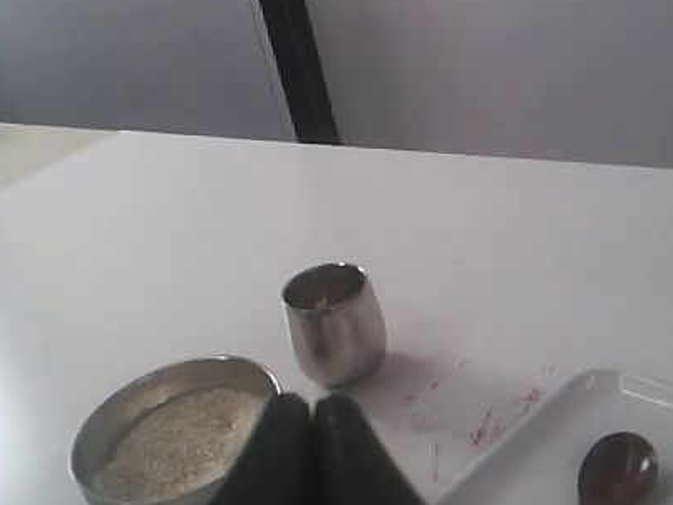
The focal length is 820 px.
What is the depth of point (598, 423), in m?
0.540
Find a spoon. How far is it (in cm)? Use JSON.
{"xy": [618, 469], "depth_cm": 47.5}
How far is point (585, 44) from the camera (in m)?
1.265
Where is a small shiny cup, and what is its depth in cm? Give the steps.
Location: (335, 323)
Edge pixels: (316, 266), (354, 380)
Size in pixels = √((354 − 316)² + (380 − 266)²) = 120 px
Physical size ≈ 9.5 cm
Distance from the camera = focal length × physical size / size in pixels = 820 × 9.5 / 120 = 64.9 cm
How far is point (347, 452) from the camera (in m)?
0.091
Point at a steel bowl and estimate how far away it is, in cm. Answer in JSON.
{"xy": [183, 378], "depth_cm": 59.0}
